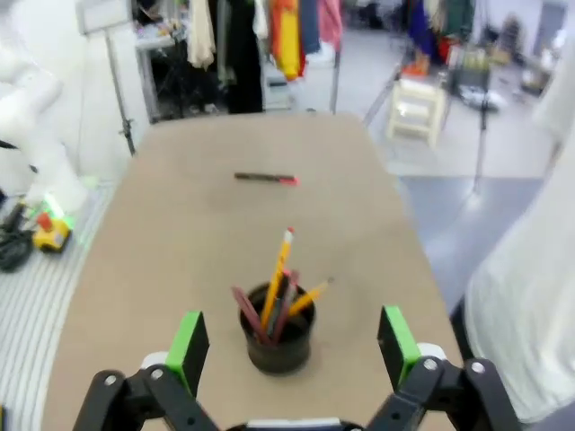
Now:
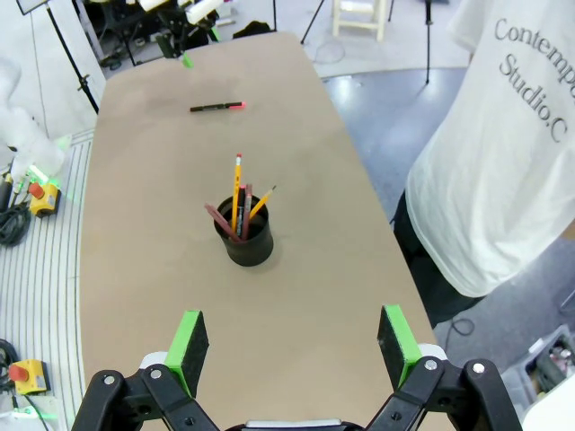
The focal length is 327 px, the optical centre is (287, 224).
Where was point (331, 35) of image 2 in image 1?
[384, 136]
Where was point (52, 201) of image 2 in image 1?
[59, 239]
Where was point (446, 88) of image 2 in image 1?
[494, 199]
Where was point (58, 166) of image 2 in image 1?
[78, 204]
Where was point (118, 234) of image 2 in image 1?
[117, 297]
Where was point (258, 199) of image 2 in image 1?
[304, 292]
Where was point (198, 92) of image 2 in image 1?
[246, 157]
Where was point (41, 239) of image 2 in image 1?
[38, 276]
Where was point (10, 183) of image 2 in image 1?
[22, 206]
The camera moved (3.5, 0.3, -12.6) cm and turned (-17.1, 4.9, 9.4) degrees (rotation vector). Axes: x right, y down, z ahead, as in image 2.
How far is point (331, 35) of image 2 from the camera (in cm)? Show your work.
Match in image 1: (384, 136)
Lens distortion: too large to triangulate
Depth by eye ≈ 250.5 cm
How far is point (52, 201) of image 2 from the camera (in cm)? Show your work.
Match in image 1: (59, 239)
Lens distortion: too large to triangulate
Depth by eye ≈ 75.8 cm
